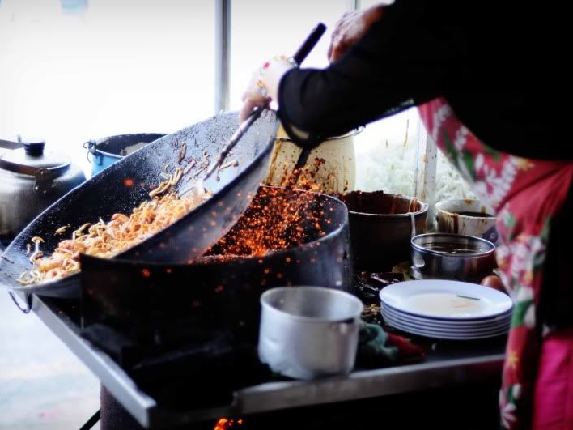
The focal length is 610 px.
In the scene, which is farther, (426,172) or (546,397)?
(426,172)

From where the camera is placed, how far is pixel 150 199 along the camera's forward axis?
269 cm

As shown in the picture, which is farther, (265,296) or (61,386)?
(61,386)

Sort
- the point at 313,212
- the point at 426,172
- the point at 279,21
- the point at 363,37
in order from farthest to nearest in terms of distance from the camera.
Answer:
the point at 279,21
the point at 426,172
the point at 313,212
the point at 363,37

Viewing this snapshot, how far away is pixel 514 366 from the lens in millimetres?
1562

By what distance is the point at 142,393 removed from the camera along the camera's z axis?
1.48 metres

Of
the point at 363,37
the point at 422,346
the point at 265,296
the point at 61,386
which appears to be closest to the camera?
the point at 363,37

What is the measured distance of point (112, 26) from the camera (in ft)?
23.8

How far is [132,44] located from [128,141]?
393 centimetres

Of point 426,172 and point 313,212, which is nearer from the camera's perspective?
point 313,212

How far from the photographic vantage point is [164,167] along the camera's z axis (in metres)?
2.75

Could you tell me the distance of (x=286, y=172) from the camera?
2.98 m

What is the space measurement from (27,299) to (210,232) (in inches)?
32.8

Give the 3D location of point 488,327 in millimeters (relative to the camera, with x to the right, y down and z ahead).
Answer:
(631, 351, 1906)

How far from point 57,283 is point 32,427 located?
2.68 meters

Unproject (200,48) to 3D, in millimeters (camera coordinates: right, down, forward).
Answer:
(-906, -1745, 6480)

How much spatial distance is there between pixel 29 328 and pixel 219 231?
13.6ft

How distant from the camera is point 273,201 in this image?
244 centimetres

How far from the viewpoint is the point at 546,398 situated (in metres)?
1.52

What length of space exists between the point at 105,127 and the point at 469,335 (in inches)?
253

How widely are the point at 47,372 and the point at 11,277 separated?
2.65 m

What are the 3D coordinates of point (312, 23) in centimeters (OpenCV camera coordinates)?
(24, -172, 552)

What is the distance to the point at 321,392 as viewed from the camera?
5.20 feet
